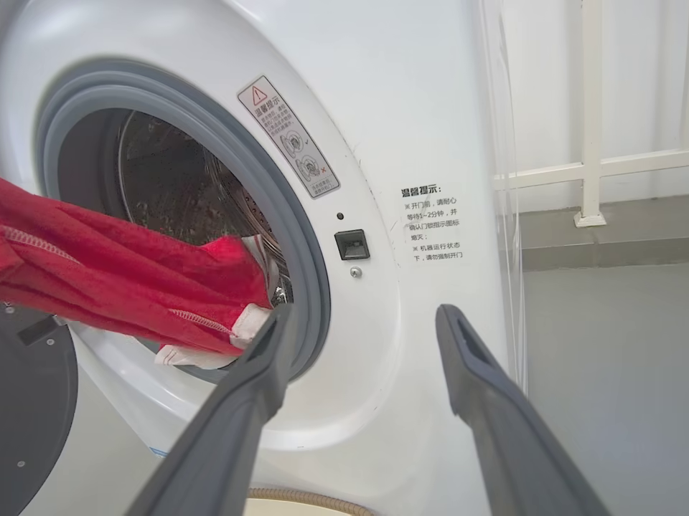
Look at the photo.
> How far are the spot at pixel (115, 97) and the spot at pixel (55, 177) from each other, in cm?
14 cm
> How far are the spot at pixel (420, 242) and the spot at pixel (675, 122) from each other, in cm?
93 cm
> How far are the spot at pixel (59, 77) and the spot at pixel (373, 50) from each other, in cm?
26 cm
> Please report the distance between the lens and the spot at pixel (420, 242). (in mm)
197 mm
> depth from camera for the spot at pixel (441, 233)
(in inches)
7 in
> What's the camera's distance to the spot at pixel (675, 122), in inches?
29 in
